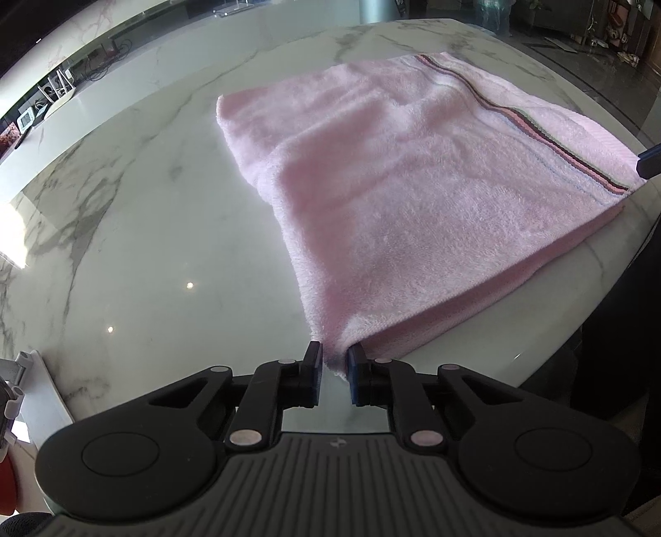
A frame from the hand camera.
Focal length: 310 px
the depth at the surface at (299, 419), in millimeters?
160
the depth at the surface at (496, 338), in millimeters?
173
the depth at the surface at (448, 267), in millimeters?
175
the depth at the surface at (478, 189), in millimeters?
201
